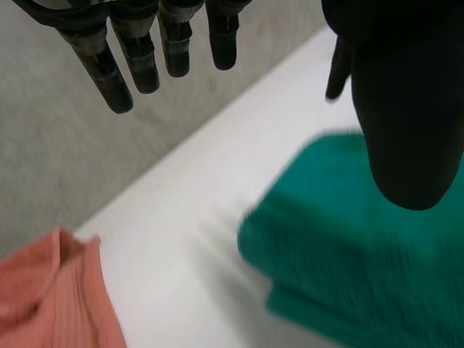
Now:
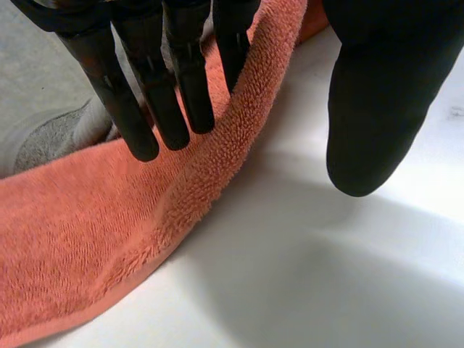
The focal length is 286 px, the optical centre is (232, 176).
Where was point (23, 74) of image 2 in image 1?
[99, 140]
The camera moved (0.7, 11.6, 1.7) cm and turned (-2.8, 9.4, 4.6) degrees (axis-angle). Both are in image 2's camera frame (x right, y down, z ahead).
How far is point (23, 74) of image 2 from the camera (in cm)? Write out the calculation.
In image 1: (99, 140)
Lens distortion: small
Without the rotation = (99, 140) rotated by (2.8, -9.4, -4.6) degrees = (32, 135)
Disparity in y = 135 − 74 = 61 px
Pixels from centre = 135 − 176 = -41 px
Depth = (focal length × move down − pixels from centre × move ahead) ÷ disparity = (286 × 11.6 − (-41) × 1.7) ÷ 61 = (3317.6 − (-69.7)) ÷ 61 = 3387.3 ÷ 61 = 55.5 cm
